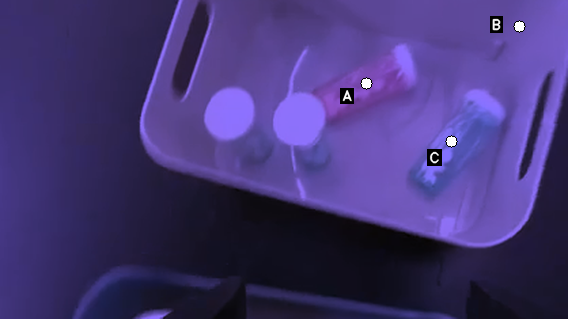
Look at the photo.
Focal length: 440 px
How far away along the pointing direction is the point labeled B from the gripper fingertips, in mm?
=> approximately 165mm
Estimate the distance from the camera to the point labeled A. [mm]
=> approximately 271mm
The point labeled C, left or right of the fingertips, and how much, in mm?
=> right by 68mm
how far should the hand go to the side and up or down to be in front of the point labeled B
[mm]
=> right by 99mm, up by 74mm
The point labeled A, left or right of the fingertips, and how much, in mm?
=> right by 18mm
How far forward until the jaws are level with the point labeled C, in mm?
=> approximately 166mm
